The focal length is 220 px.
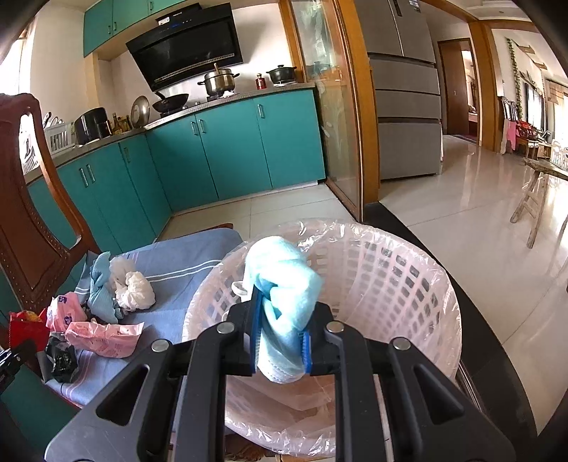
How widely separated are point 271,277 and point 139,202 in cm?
142.3

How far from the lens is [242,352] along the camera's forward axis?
0.067 meters

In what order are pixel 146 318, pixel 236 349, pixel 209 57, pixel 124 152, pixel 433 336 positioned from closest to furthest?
pixel 236 349, pixel 433 336, pixel 146 318, pixel 124 152, pixel 209 57

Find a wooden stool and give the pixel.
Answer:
[533, 202]

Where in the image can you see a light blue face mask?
[284,288]

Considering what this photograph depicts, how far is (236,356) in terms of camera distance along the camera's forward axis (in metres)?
0.065

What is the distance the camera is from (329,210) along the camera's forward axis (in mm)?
1328

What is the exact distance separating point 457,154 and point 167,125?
3.119 metres

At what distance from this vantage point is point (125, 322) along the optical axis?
25.9cm

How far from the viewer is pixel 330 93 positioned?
106.7 cm

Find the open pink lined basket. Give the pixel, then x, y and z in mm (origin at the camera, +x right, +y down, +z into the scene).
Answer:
(408, 284), at (161, 68, 237)

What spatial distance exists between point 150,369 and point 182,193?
1.711 m

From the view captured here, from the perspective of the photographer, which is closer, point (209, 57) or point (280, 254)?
point (280, 254)

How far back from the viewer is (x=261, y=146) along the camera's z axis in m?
1.460

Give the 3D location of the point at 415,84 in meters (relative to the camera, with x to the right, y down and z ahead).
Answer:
(0.979, -1.065, 1.105)

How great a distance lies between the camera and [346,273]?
322 millimetres

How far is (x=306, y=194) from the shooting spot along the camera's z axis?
1.570 m

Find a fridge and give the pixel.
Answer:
(405,89)

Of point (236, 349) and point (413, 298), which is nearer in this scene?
point (236, 349)

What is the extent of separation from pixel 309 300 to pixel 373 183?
1.320 meters

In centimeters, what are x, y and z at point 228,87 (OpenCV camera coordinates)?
(-40.7, -110.1, 139.1)
